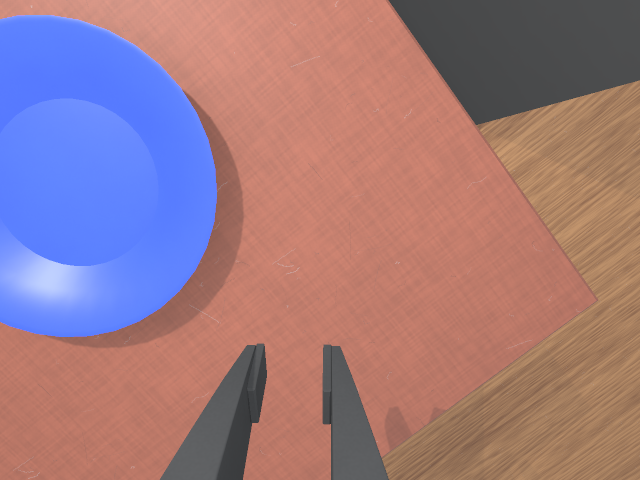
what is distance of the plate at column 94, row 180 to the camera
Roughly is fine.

about 219mm

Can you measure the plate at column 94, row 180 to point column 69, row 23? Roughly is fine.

about 75mm

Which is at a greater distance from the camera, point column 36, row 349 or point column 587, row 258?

point column 587, row 258

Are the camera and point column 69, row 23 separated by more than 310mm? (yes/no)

no

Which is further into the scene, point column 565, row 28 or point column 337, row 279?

point column 565, row 28

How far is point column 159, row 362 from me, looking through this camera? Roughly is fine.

about 241mm

